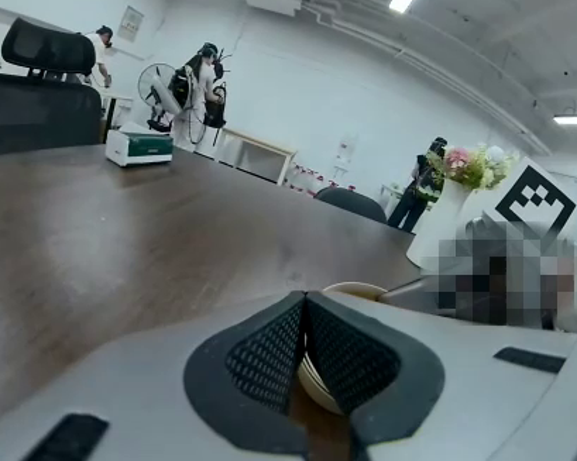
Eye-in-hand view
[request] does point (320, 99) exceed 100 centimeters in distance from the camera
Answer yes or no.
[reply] Yes
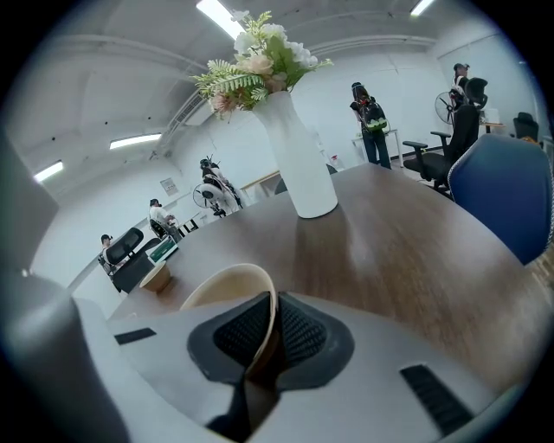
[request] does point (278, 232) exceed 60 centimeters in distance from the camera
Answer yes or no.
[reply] No
